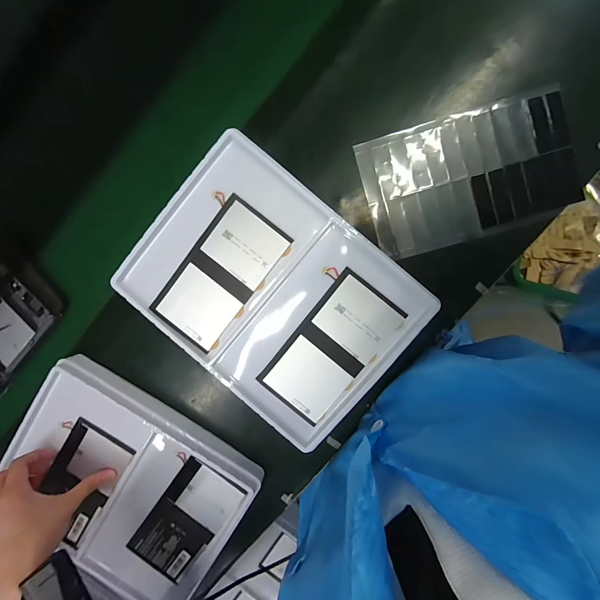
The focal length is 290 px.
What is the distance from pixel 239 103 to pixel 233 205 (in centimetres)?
17.1

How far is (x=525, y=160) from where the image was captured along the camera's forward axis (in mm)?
367

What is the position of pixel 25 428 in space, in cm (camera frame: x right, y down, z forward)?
(-37.9, 17.8, 40.1)

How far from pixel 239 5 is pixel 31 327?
575 mm

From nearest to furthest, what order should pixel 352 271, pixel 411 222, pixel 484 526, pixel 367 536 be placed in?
pixel 484 526
pixel 367 536
pixel 352 271
pixel 411 222

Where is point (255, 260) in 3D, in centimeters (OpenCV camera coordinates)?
(-5.3, -4.7, 34.5)

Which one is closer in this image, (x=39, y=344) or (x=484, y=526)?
(x=484, y=526)

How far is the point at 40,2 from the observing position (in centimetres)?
40.8

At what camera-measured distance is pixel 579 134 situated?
35.8 cm

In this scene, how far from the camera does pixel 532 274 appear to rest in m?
0.603

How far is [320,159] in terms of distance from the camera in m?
0.389

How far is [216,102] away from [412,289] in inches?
14.50

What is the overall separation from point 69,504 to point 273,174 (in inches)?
18.34

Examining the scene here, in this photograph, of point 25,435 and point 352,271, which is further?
point 25,435

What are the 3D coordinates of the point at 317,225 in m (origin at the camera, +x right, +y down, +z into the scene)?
(0.020, -0.086, 0.336)

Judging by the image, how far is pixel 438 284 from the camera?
0.389m

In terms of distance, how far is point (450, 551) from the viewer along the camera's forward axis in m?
0.181

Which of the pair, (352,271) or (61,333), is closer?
(352,271)

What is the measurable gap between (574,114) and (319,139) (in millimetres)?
312

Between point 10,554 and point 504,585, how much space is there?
1.470ft

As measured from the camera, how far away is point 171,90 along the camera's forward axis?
0.428 metres

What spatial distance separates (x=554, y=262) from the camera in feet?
1.944

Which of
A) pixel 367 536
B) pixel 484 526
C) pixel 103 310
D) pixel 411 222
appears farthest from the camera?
pixel 103 310
